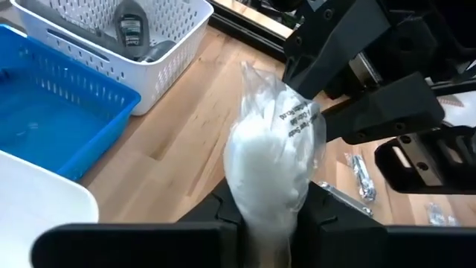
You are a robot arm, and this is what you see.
Q: Could you estimate how far the bag at [261, 195] is from the camera?
A: 66 millimeters
Q: What is the longest measurement of the bag at [261, 195]?
A: 52 millimeters
Q: Would the bag at [261, 195] make it through a 10 millimeters-wide passage?
A: no
